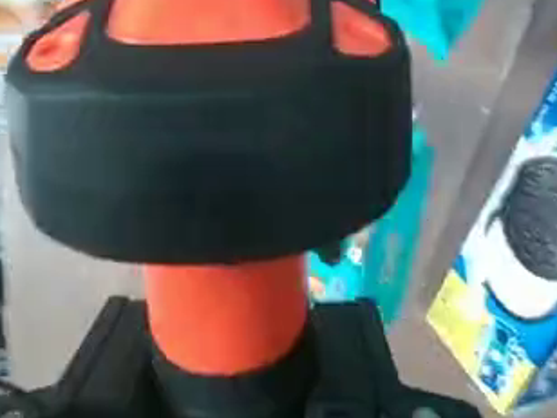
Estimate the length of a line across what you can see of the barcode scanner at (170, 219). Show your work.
Real span ~ 4.3 cm
Edges: (33, 219), (371, 219)
Span in the image = 371 - 33 = 338 px
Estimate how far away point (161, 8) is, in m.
0.095
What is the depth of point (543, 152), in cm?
29.3
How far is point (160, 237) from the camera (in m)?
0.085
